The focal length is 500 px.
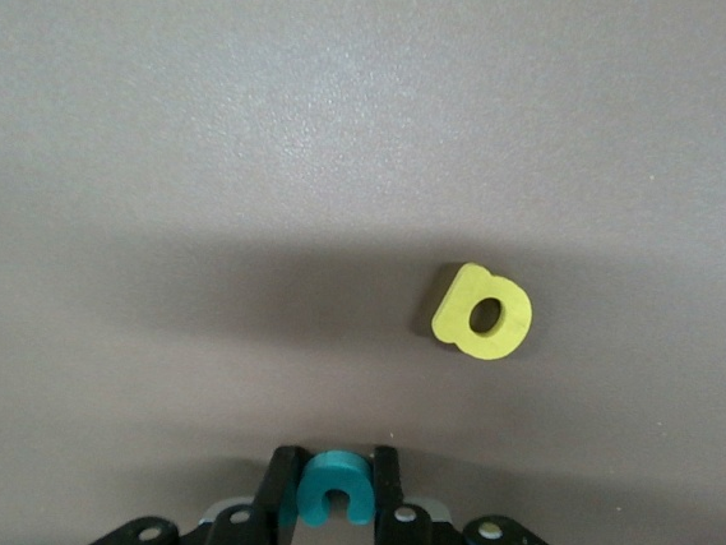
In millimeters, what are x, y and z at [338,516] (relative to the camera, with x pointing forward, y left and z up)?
(158, 8, -80)

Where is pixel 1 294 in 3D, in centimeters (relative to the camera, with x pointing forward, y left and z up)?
(14.8, 10.9, -0.7)

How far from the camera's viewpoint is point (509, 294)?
0.464 ft

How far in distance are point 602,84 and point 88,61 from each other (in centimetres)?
14.4

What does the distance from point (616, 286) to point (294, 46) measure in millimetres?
117

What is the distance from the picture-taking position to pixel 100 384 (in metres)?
0.15

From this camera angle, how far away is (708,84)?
5.51 inches

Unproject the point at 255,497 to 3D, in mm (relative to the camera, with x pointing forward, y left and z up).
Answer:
(128, 28, -59)

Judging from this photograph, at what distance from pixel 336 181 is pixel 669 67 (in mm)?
99

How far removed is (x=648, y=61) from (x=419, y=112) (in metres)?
0.07

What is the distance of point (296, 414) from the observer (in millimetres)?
153

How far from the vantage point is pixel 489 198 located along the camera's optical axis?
144 mm

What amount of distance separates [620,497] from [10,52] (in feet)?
0.74

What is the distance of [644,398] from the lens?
15.2 cm

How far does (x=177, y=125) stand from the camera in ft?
0.46

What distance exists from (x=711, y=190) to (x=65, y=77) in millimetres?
188

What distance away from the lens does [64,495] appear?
15.7cm

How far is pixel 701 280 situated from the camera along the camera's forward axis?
14.7 centimetres
